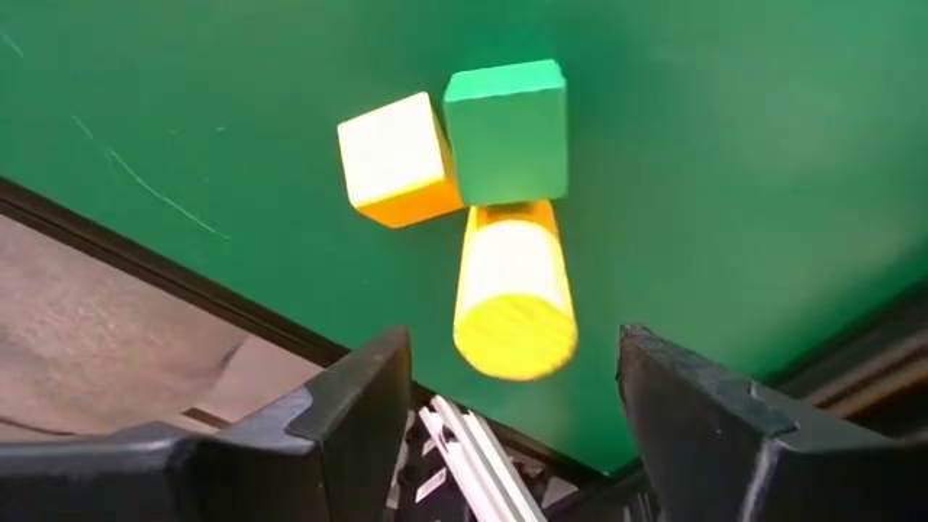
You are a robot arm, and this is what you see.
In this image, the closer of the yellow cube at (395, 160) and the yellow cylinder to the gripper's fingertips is the yellow cylinder.
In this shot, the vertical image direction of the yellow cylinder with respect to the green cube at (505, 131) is down.
